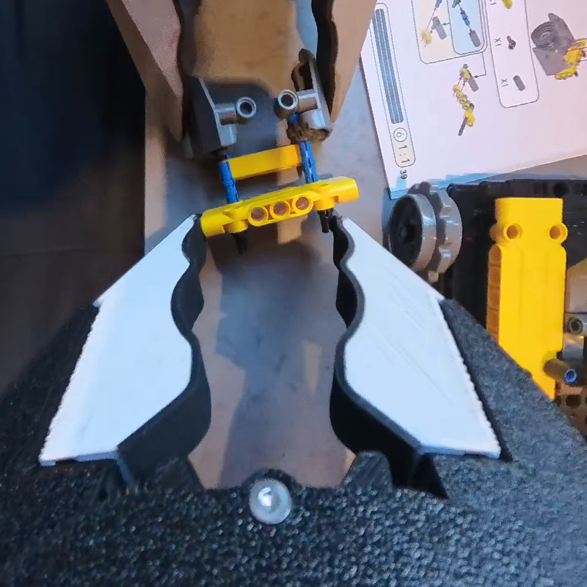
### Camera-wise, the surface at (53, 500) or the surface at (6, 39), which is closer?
surface at (53, 500)

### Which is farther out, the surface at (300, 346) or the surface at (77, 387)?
surface at (300, 346)

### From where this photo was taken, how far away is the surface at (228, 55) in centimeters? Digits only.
15

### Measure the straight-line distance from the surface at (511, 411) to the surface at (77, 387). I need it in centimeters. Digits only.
8

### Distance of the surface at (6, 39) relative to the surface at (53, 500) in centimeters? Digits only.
28

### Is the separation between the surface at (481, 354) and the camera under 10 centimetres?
Yes.

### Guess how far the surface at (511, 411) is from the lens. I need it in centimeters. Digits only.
7

